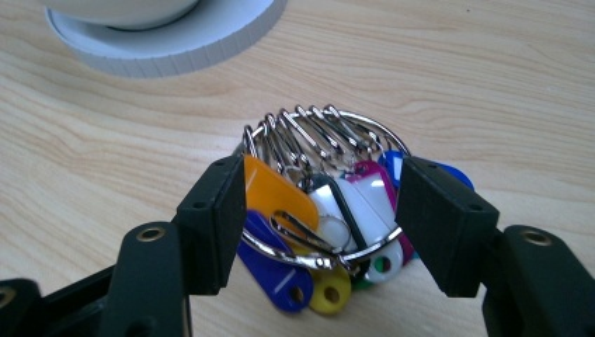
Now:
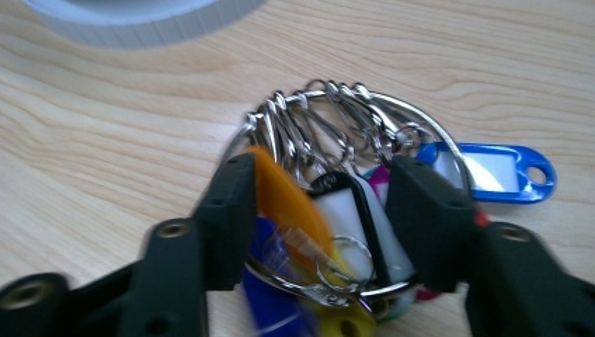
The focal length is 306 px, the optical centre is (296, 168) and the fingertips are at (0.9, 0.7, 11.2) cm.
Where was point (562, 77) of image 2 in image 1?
[494, 96]
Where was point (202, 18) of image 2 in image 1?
[209, 53]
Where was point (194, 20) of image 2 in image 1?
[203, 54]
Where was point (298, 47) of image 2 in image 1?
[286, 74]
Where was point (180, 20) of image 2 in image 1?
[191, 54]
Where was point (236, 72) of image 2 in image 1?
[237, 95]
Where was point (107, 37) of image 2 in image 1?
[131, 68]
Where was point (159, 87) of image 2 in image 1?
[174, 108]
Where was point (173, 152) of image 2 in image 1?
[187, 159]
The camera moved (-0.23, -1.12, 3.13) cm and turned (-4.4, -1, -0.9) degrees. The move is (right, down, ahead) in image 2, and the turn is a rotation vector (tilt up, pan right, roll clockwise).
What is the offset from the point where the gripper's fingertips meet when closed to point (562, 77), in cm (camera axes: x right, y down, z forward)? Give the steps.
Same point in image 1: (494, 96)
Lens distortion: small
Corrected for the turn = (494, 96) rotated by (4.4, 1, 0.9) degrees = (507, 73)
Disparity in x = 507 − 562 = -55 px
Pixels from centre = 507 − 296 = 211 px
Depth = (focal length × move right − pixels from centre × move ahead) ÷ disparity = (306 × (-0.23) − 211 × 3.13) ÷ (-55) = (-70.38 − 660.43) ÷ (-55) = -730.81 ÷ (-55) = 13.3 cm
Right of the camera = (x − centre x) × depth ÷ focal length = (562 − 296) × 13.3 ÷ 306 = 11.6 cm
Down from the camera = (y − centre y) × depth ÷ focal length = (77 − 168) × 13.3 ÷ 306 = -4.0 cm
Offset = (right, down, depth) − fingertips = (11.6, -4.0, 13.3) − (0.9, 0.7, 11.2) = (10.7, -4.7, 2.1) cm
Between the fingers? no
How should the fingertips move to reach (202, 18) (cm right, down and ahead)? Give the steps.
Same point in image 1: (209, 53)
Lens distortion: small
Corrected for the turn = (209, 53) rotated by (4.4, 1, 0.9) degrees = (214, 25)
Disparity in x = 214 − 202 = 12 px
Pixels from centre = 214 − 296 = -82 px
Depth = (focal length × move right − pixels from centre × move ahead) ÷ disparity = (306 × (-0.23) − (-82) × 3.13) ÷ 12 = (-70.38 − (-256.66)) ÷ 12 = 186.28 ÷ 12 = 15.5 cm
Right of the camera = (x − centre x) × depth ÷ focal length = (202 − 296) × 15.5 ÷ 306 = -4.8 cm
Down from the camera = (y − centre y) × depth ÷ focal length = (18 − 168) × 15.5 ÷ 306 = -7.6 cm
Offset = (right, down, depth) − fingertips = (-4.8, -7.6, 15.5) − (0.9, 0.7, 11.2) = (-5.7, -8.3, 4.3) cm
Between the fingers? no
